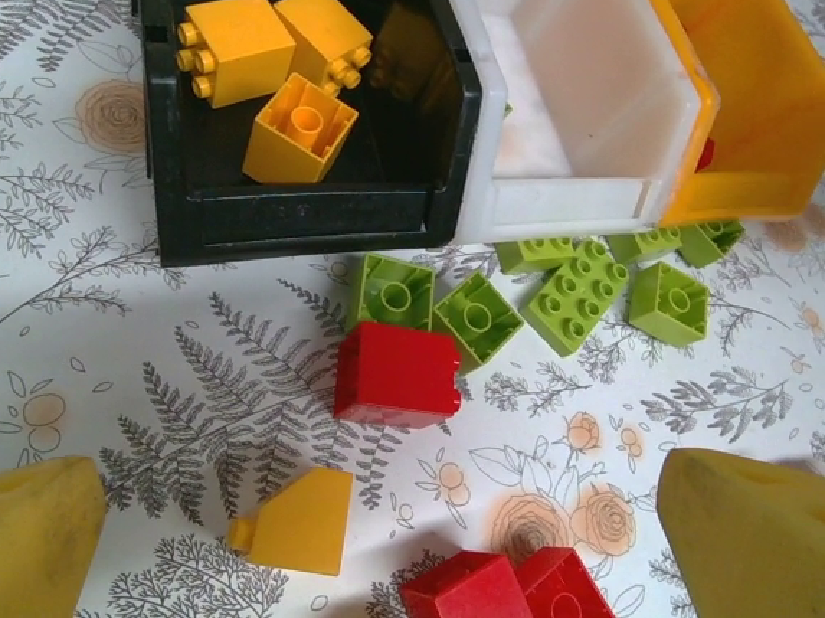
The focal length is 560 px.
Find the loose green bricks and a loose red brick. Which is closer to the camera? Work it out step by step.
Loose green bricks: at (542, 297), depth ≈ 27.0 cm
Loose red brick: at (396, 375), depth ≈ 20.7 cm
Depths: 20.7 < 27.0
Closer to the camera: loose red brick
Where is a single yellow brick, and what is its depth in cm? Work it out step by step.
Position in the image: (300, 520)
Edge pixels: (254, 511), (346, 525)
Size in pixels = sqrt((346 - 254)^2 + (525 - 511)^2) = 93 px
Physical size ≈ 3.0 cm
Distance = focal length * physical size / size in pixels = 560 * 3.0 / 93 = 18.1 cm
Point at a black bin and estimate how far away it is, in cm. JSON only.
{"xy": [308, 208], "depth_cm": 21.3}
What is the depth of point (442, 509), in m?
0.225
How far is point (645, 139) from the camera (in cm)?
27.9
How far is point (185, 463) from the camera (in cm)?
20.1
